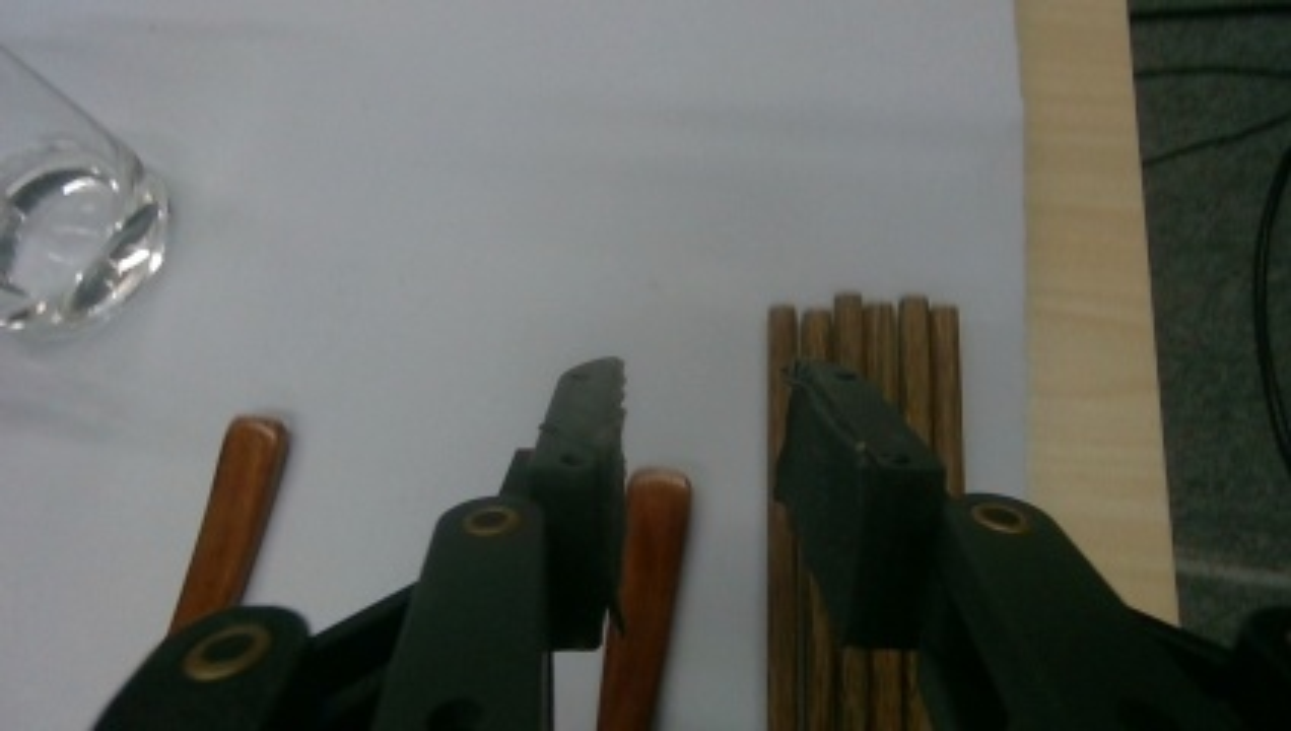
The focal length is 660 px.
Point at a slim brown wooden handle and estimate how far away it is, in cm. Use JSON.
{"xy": [254, 452], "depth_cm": 16.8}
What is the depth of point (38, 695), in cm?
16.3
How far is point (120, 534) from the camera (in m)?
0.174
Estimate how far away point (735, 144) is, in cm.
18.8
